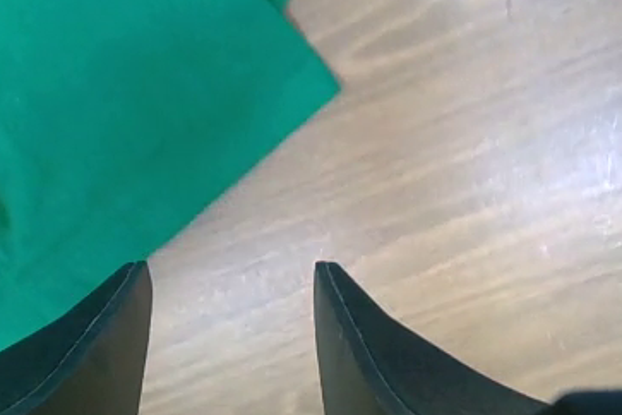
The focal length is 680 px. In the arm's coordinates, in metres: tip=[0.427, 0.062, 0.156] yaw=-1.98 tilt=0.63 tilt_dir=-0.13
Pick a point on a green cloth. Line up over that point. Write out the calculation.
Green cloth: pixel (36, 42)
Spot straight below the gripper: (307, 150)
Offset right in the image ≈ -0.112 m
Offset up in the image ≈ 0.045 m
Image right, in the arm's axes = (cos(yaw), sin(yaw)) = (cos(-1.98), sin(-1.98)) = (-0.398, -0.917)
Image up, in the arm's axes = (-sin(yaw), cos(yaw)) = (0.917, -0.398)
Move = offset right × image right + offset up × image up = -0.112 × (-0.398, -0.917) + 0.045 × (0.917, -0.398) = (0.086, 0.085) m
Target = tip + move = (0.427, 0.062) + (0.086, 0.085) = (0.513, 0.147) m
Length of the move = √(0.086² + 0.085²) = 0.121 m
Lined up before moving (within 0.02 m)? 0.121 ≥ 0.02, so no
